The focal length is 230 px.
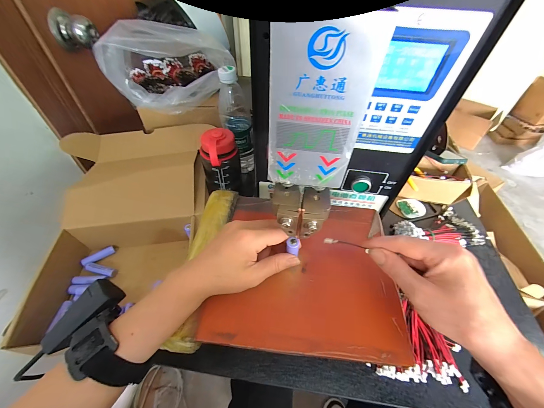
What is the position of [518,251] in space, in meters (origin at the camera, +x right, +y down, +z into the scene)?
(0.946, 0.182, 0.893)

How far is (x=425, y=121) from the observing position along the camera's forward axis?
283 millimetres

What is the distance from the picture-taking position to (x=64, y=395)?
0.18 metres

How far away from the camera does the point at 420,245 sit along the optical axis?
212 millimetres

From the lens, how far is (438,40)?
0.737 feet

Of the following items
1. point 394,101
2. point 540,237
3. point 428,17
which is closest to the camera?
point 428,17

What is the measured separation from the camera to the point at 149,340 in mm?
214

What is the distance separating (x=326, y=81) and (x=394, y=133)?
19.8cm

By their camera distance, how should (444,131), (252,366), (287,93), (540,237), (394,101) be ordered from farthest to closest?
(540,237)
(444,131)
(252,366)
(394,101)
(287,93)

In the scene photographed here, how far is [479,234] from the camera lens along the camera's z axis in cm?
47.7

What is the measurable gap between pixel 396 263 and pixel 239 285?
15.6 cm

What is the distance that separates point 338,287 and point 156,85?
524mm

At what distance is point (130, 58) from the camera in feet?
1.73

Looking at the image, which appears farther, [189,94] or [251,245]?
[189,94]

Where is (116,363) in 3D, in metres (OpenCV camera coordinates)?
(-0.134, 0.137, 0.201)

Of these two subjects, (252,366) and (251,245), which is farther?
(252,366)

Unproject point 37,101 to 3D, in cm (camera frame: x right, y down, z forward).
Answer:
(-45.2, -19.7, 44.9)

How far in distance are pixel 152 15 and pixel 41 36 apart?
27.1cm

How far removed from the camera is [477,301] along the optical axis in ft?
0.58

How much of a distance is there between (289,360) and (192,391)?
0.82 m

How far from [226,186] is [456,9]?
36.2cm

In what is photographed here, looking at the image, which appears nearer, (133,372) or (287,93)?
(287,93)

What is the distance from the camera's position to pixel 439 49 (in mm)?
231
